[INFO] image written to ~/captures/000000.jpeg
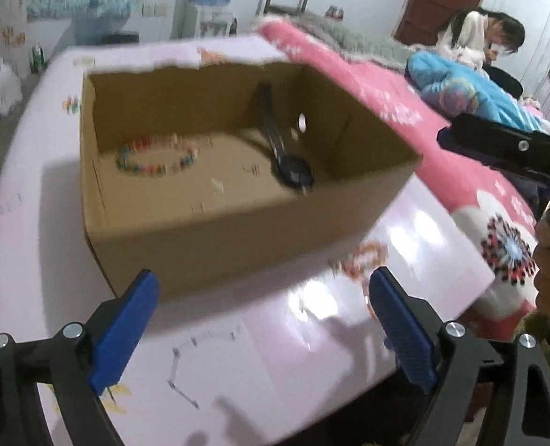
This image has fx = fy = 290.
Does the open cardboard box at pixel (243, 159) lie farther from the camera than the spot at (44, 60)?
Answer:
no
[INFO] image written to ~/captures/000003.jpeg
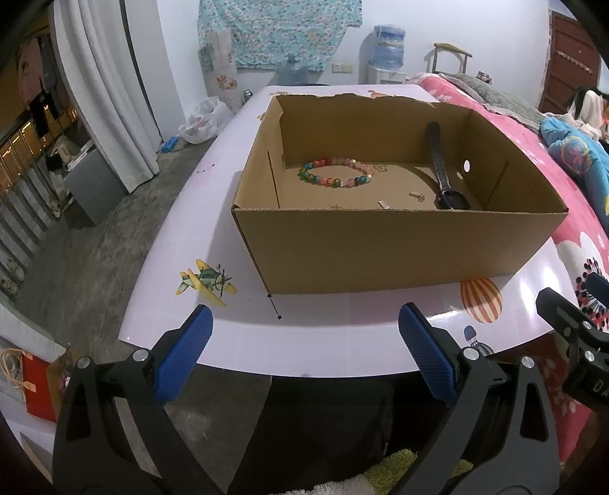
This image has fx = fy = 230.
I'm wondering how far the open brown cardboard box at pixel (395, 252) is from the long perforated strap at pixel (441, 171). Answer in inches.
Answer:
8.2
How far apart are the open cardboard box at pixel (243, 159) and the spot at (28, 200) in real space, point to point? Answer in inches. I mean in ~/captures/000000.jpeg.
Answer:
10.7
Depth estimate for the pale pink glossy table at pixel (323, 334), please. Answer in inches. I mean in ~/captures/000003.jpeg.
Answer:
7.5
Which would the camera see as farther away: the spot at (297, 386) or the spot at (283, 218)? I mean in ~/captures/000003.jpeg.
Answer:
spot at (297, 386)
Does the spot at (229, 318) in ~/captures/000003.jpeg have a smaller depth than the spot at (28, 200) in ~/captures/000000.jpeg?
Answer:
yes
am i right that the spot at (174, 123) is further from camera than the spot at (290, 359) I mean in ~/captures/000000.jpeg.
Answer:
yes
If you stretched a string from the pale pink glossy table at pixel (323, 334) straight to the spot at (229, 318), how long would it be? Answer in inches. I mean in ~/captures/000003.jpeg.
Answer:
3.5
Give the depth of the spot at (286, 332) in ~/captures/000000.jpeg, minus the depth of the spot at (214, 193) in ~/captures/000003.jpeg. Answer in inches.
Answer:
-2.9
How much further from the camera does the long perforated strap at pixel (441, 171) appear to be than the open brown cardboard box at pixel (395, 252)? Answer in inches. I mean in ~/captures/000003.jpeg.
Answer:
4.9
